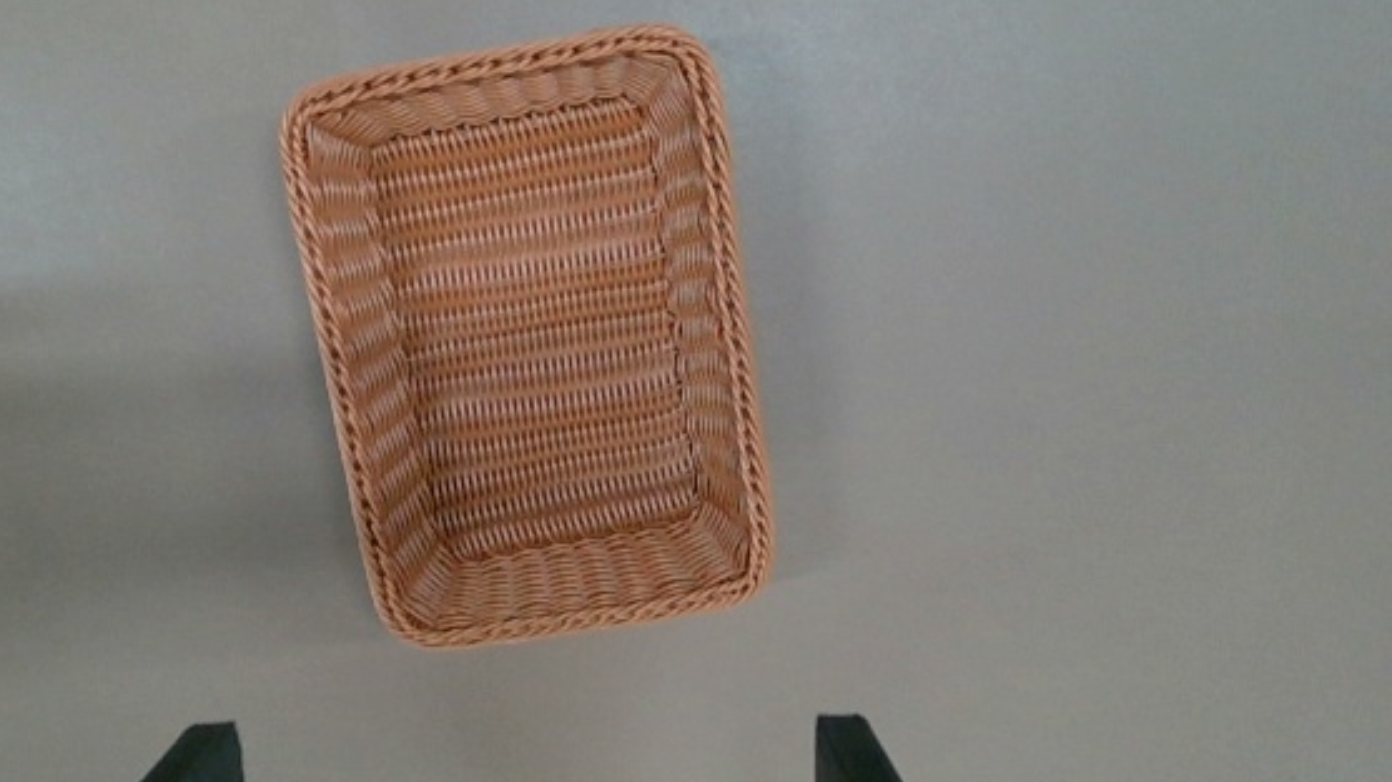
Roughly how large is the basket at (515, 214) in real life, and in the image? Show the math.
Physical span ≈ 33.7 cm
Edge pixels: (488, 52), (587, 628)
Apparent span = √((587 - 488)² + (628 - 52)²) = 584 px
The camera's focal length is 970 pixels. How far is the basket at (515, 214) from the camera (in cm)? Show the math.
Distance from the camera = focal length · physical span / apparent span = 970 · 33.7 / 584 = 56.0 cm
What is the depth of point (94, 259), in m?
0.608
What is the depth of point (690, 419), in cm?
61.6
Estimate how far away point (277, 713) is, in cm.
66.7
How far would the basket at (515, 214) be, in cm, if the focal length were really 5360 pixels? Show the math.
Distance from the camera = focal length · physical span / apparent span = 5360 · 33.7 / 584 = 309.3 cm
